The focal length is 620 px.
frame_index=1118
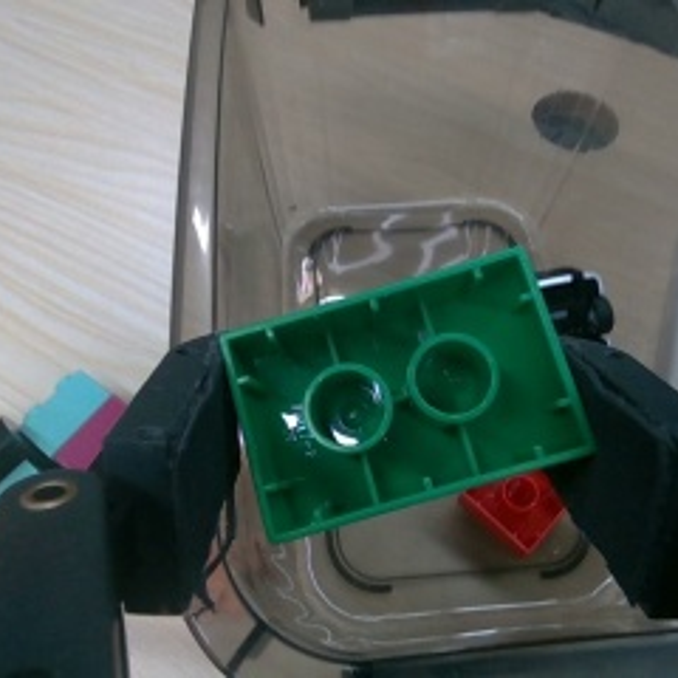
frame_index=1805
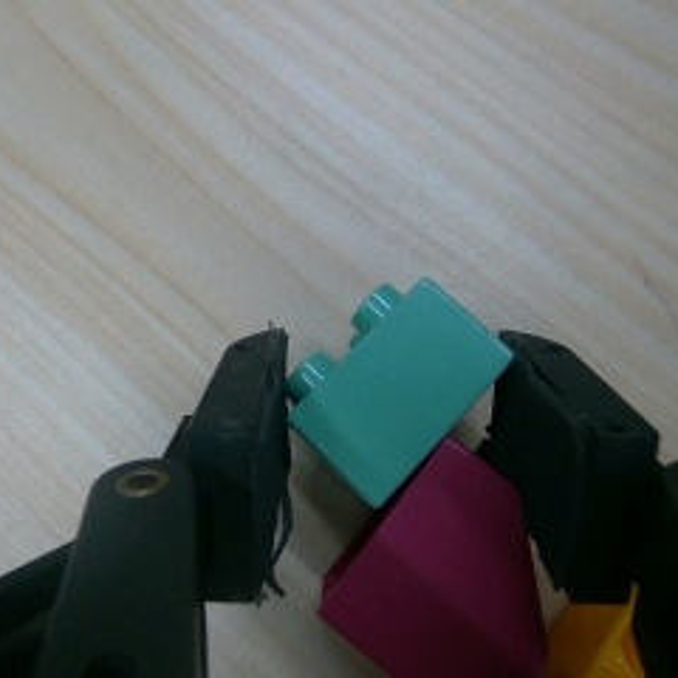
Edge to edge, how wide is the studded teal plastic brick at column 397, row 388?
0.7 in.

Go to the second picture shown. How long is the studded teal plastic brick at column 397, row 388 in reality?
1.2 in.

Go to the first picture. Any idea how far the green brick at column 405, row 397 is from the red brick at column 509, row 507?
6.3 in.

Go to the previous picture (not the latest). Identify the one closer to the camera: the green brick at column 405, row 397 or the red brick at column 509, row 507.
The green brick.

